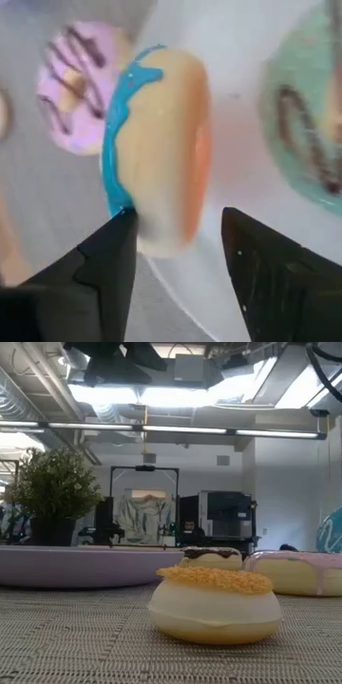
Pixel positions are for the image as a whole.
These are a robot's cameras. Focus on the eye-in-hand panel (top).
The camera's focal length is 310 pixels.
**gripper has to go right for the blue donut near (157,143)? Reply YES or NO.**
NO

